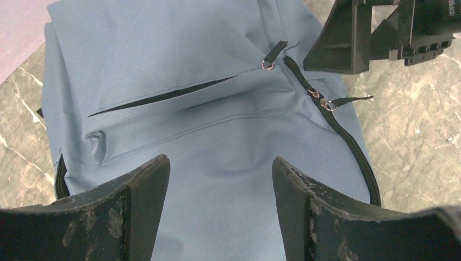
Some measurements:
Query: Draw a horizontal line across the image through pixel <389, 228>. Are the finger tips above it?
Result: Yep
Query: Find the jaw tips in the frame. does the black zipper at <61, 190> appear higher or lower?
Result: Lower
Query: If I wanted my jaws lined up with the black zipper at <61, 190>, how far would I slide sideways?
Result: Left 16.4 cm
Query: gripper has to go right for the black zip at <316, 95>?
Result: Yep
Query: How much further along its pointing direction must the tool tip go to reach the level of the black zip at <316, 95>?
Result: 9.4 cm
